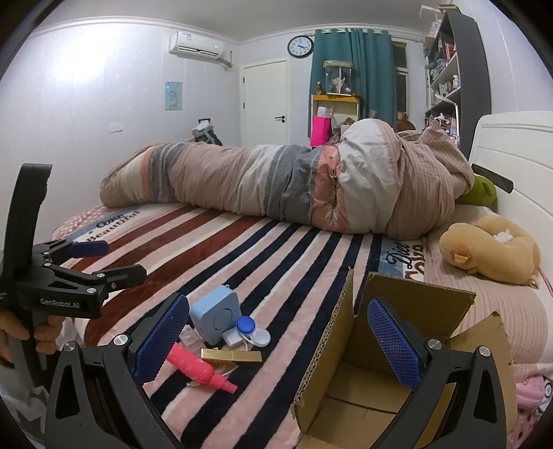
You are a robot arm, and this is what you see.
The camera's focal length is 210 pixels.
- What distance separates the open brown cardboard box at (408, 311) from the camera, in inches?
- Its depth is about 7 inches.
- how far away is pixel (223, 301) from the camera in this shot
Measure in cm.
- 30 centimeters from the camera.
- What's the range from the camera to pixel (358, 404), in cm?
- Roughly 20 centimeters from the viewpoint.
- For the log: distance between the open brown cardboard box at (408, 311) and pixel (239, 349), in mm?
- ~250 millimeters
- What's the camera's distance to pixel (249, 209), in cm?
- Its depth is about 71 centimeters.
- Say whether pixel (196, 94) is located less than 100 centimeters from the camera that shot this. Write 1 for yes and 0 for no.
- 0
